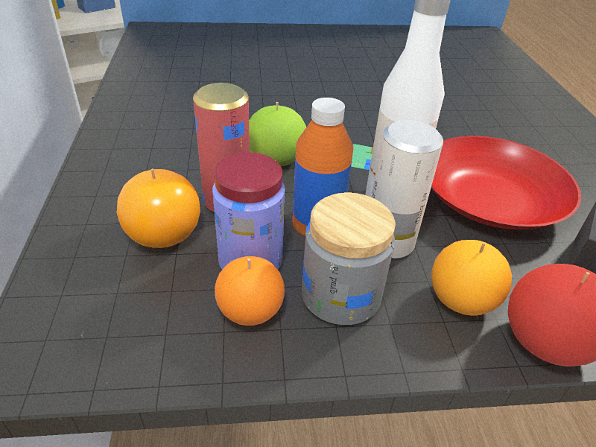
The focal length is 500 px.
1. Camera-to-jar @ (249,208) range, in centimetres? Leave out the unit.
41.2
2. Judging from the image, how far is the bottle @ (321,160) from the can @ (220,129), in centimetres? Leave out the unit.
10.2
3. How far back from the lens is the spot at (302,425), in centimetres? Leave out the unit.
132.8
